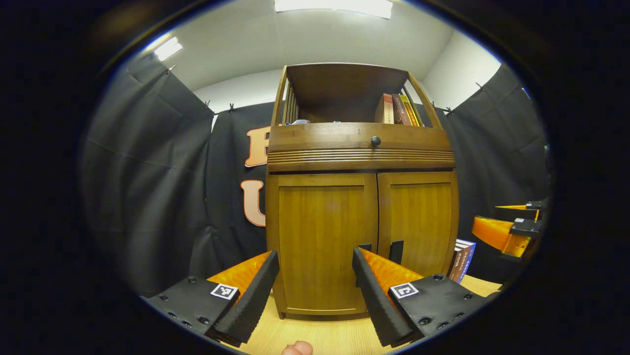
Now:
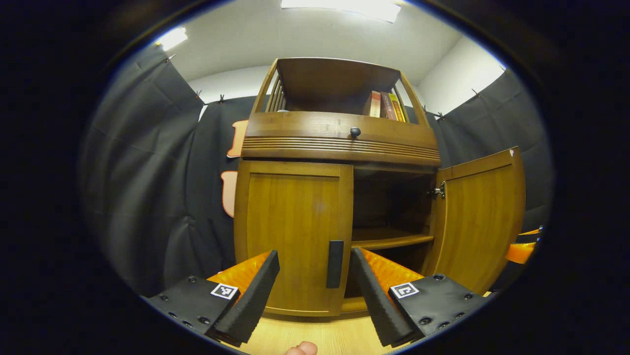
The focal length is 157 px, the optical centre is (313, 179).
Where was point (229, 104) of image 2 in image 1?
[240, 112]
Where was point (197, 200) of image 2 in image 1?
[218, 210]
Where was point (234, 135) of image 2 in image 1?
[249, 145]
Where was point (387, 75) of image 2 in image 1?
[396, 77]
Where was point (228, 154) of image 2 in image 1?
[246, 163]
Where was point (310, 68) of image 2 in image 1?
[319, 74]
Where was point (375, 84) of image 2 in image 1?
[385, 86]
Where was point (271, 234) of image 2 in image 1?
[304, 242]
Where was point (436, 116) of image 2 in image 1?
[445, 111]
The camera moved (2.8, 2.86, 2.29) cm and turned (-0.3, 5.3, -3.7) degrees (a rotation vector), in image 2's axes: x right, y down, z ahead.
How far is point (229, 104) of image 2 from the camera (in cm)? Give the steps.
Same point in image 1: (240, 112)
Lens distortion: too large to triangulate
Estimated depth ≈ 100.7 cm
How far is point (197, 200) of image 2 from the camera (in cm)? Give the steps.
Same point in image 1: (218, 210)
Lens distortion: too large to triangulate
Estimated depth ≈ 80.8 cm
